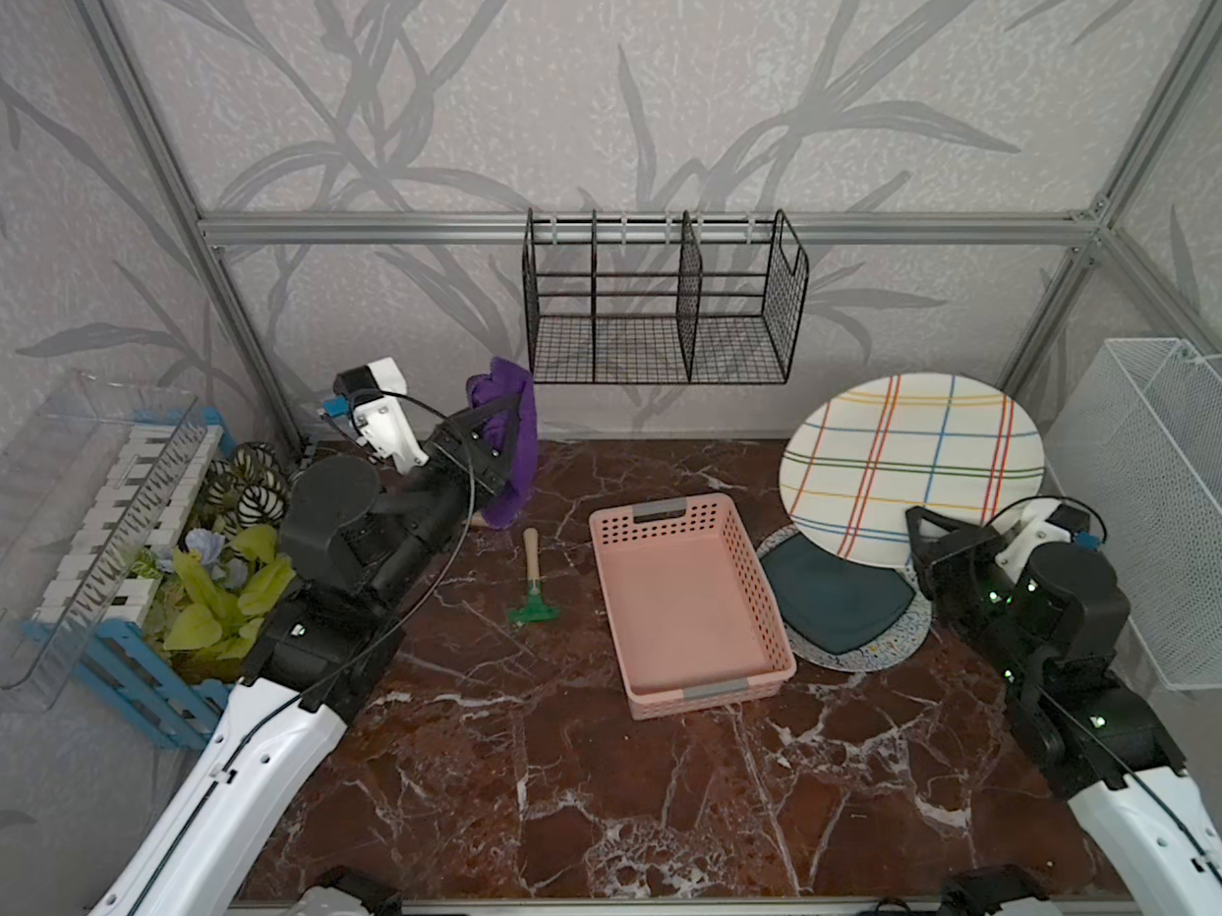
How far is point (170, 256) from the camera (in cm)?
93.2
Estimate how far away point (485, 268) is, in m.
1.028
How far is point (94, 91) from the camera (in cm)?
79.2
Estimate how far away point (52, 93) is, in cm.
73.9
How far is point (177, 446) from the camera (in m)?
0.744
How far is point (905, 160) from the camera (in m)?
0.919
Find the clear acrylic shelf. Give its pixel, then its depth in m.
(24, 557), 0.709 m
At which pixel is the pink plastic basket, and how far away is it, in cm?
(690, 596), 102.2 cm
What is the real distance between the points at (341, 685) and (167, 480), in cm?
39.9
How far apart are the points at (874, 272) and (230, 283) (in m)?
0.916
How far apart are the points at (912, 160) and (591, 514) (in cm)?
62.0
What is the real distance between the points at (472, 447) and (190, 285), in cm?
68.9
